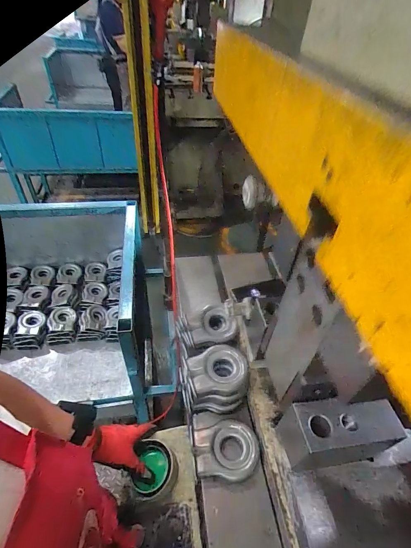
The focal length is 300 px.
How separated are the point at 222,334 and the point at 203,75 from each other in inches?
80.55

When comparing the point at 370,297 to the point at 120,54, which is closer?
the point at 370,297

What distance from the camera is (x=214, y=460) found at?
1.712ft

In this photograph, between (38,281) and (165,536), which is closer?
(165,536)

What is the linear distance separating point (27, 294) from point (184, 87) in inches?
70.77

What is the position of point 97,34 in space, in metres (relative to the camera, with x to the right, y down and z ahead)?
(-0.726, -1.615, 1.997)

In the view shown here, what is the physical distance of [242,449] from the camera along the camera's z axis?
20.94 inches

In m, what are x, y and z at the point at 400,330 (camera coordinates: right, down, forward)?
(0.096, 0.028, 0.146)

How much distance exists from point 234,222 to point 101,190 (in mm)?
1241

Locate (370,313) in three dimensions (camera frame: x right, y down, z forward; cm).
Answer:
(9.3, 2.2, 16.6)

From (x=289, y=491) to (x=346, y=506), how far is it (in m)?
0.07

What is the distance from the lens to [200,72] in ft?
6.65

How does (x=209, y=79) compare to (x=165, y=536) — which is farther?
(x=209, y=79)

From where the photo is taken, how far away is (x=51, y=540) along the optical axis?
216mm

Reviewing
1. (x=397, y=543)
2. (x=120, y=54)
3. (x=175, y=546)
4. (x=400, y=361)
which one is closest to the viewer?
(x=400, y=361)

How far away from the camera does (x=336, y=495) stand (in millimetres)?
406

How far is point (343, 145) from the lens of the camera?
175mm

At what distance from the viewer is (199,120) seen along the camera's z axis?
212.7 centimetres

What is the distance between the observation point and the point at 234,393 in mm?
567

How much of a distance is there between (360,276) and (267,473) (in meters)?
0.47

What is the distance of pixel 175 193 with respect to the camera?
2.68 metres

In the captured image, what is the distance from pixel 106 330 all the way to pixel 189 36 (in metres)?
1.83

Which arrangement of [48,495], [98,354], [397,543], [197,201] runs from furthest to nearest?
[197,201] → [98,354] → [397,543] → [48,495]
